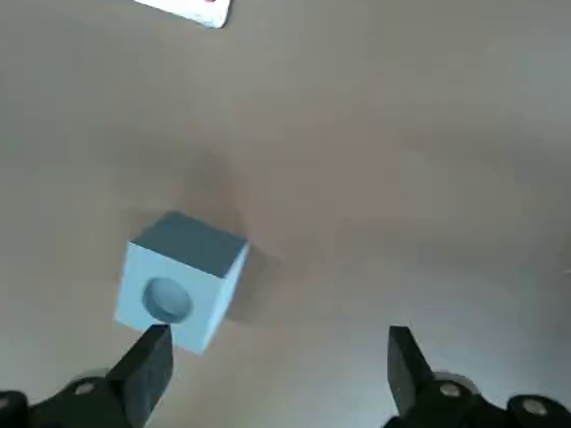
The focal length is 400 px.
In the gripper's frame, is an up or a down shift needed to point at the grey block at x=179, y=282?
Down.

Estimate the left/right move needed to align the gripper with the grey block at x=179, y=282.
0.105 m to the left.

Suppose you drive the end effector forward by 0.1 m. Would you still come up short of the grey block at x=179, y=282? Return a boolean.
True

